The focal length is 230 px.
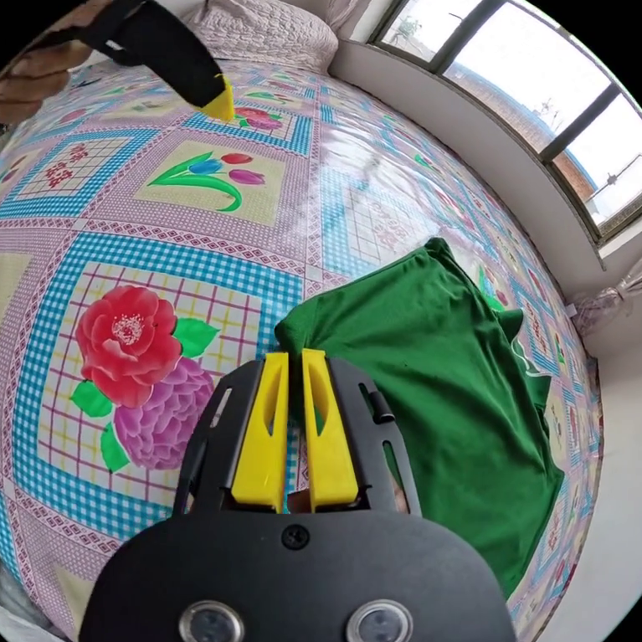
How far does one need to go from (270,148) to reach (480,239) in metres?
0.540

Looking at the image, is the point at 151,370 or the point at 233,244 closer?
the point at 151,370

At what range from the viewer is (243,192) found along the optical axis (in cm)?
26.7

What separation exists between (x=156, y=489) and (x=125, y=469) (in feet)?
0.087

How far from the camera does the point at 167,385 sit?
0.143 metres

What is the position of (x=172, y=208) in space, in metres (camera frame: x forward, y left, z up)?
(0.219, 0.162, 0.133)

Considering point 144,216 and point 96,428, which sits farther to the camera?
point 144,216

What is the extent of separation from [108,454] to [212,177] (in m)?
0.325

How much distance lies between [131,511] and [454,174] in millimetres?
1238

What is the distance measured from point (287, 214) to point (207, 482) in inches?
11.24

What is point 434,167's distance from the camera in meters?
0.698

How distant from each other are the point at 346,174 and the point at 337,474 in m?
0.453

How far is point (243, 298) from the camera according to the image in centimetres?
20.2

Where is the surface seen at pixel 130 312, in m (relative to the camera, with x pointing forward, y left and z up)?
(0.154, 0.154, 0.013)

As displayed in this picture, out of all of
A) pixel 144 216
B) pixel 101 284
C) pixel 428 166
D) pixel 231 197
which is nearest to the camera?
pixel 101 284

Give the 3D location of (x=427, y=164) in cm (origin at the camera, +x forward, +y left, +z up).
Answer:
(67.5, -36.5, 54.3)

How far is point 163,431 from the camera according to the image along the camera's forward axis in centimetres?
12.8

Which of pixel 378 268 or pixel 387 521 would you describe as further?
pixel 378 268

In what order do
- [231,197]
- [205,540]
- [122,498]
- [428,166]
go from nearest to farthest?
[205,540] → [122,498] → [231,197] → [428,166]

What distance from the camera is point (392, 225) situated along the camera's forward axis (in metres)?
0.360

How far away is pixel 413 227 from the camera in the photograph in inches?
15.23

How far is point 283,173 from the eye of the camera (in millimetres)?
318

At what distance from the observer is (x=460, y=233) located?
485mm
